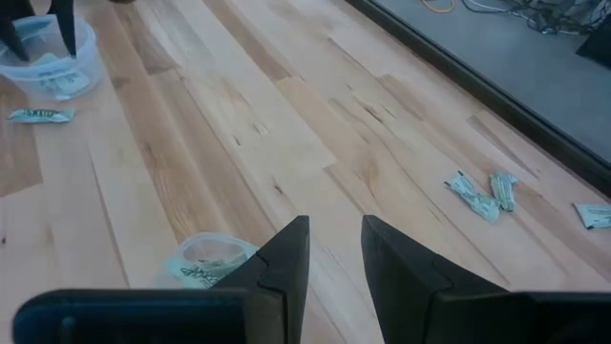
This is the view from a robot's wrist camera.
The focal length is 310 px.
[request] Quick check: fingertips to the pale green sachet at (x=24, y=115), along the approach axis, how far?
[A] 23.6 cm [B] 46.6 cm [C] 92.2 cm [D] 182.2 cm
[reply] [A] 23.6 cm
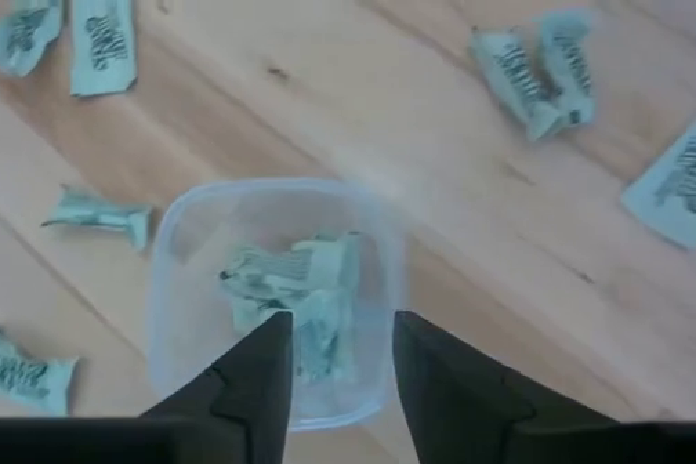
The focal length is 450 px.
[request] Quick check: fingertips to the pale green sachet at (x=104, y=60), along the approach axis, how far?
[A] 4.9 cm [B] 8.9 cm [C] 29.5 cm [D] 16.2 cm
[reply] [D] 16.2 cm
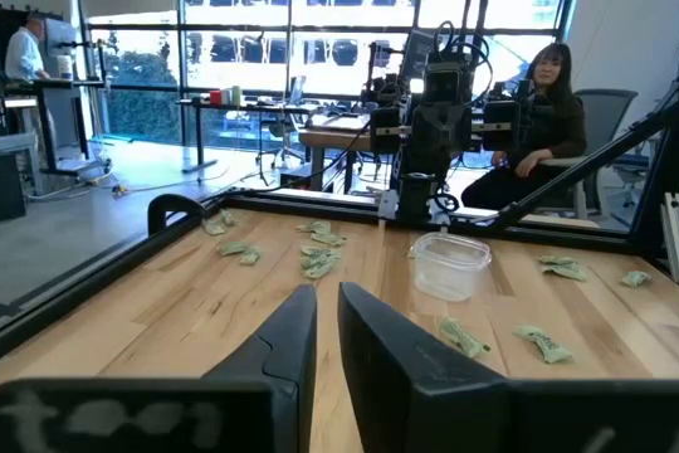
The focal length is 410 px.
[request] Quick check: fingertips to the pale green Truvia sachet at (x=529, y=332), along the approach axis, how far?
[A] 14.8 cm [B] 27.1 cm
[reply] [B] 27.1 cm
